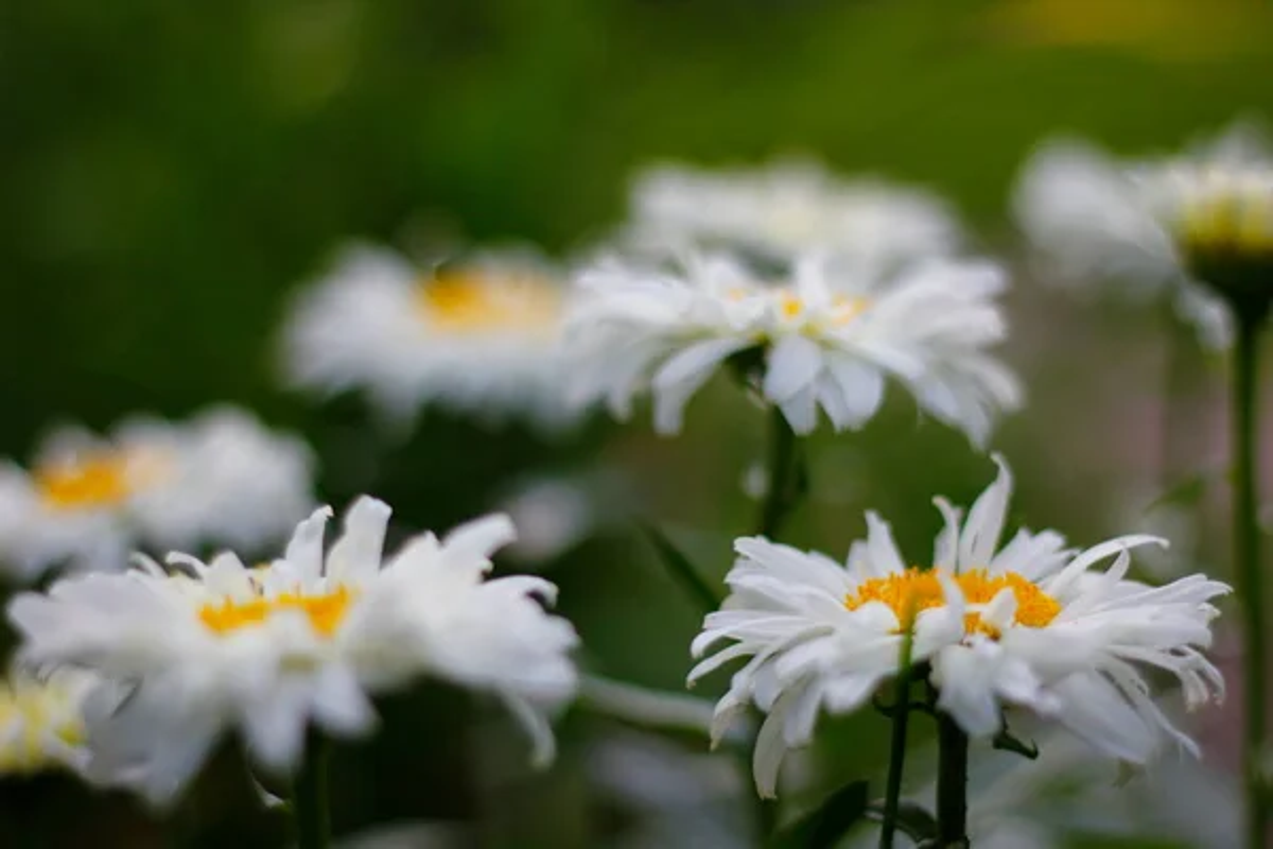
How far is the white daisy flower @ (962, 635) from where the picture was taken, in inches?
13.6 inches
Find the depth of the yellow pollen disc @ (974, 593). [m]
0.371 metres
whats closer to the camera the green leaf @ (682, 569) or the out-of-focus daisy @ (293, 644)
the out-of-focus daisy
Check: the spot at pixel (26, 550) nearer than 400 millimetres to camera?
nope
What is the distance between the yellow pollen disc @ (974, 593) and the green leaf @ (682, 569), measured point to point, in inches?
2.6 inches
